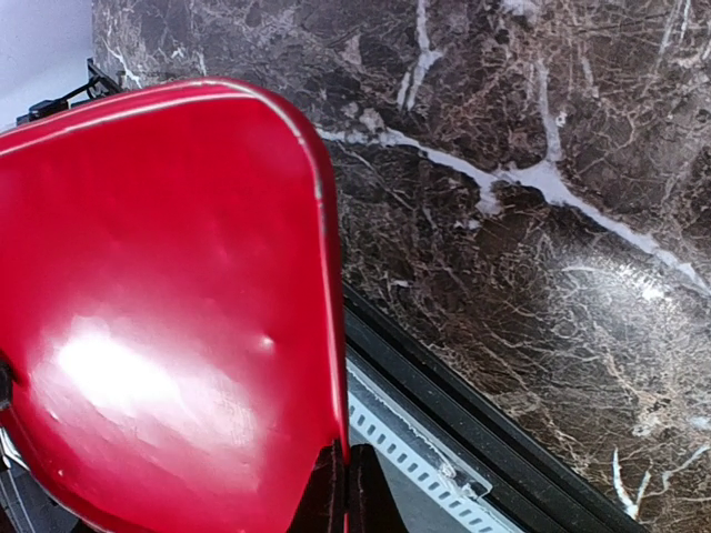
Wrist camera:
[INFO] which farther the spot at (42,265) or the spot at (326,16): The spot at (326,16)
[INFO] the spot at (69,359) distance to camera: 129 mm
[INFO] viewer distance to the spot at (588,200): 114 mm
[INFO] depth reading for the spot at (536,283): 141 mm
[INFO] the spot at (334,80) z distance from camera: 172 mm
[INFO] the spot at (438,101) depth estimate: 140 mm
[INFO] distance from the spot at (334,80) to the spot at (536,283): 132 mm
